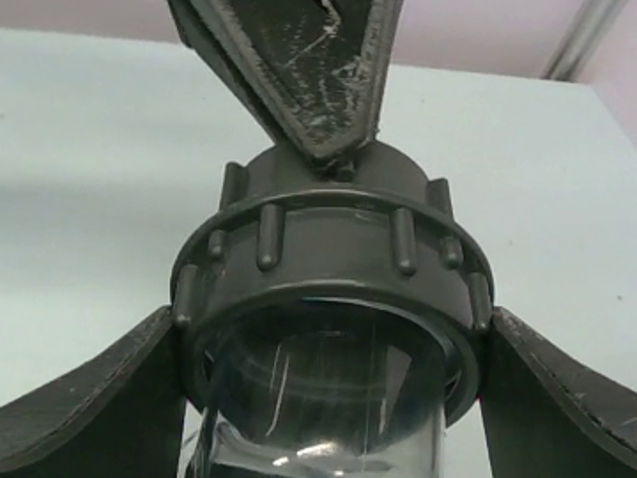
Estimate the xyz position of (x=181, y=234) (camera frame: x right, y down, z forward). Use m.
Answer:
(-0.103, -0.003, 0.525)

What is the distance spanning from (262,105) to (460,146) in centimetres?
55.9

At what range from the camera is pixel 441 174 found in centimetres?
65.8

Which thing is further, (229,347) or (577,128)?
(577,128)

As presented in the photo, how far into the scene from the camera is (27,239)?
1.589 ft

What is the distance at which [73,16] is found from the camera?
69.0cm

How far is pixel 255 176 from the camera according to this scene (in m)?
0.156

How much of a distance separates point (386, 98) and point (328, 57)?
58.0cm

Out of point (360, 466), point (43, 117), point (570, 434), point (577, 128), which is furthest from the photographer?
point (577, 128)

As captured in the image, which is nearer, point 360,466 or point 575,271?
point 360,466

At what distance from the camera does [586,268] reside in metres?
0.622

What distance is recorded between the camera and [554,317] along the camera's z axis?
1.874 feet

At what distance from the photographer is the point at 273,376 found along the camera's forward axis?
0.420 feet

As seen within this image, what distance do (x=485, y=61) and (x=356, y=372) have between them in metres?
0.795

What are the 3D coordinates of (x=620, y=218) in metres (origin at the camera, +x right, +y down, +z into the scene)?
(0.305, -0.020, 0.688)

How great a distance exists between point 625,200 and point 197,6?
2.125ft

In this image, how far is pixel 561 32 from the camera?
0.849 metres

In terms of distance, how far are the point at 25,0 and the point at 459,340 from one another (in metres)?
0.667

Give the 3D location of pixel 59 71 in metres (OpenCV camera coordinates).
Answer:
(-0.226, -0.146, 0.609)

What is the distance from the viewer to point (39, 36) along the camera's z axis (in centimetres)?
63.4

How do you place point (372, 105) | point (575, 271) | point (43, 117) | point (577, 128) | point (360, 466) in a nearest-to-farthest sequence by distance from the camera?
1. point (360, 466)
2. point (372, 105)
3. point (43, 117)
4. point (575, 271)
5. point (577, 128)

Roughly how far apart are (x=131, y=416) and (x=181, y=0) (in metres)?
0.123

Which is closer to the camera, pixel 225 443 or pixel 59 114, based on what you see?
pixel 225 443
